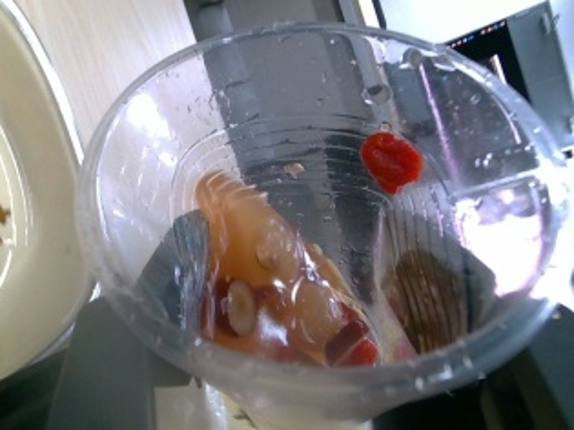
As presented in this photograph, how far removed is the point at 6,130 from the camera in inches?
5.88

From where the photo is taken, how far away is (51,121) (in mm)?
153

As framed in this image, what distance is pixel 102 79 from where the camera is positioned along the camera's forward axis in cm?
35.6

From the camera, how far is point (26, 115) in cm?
15.0

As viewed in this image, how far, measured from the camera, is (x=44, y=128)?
0.153 metres

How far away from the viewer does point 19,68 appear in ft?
0.477

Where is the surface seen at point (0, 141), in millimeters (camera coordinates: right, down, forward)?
(-112, -29, 148)

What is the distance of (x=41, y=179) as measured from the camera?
154 mm

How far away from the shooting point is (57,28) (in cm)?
32.1

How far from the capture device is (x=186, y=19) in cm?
51.2
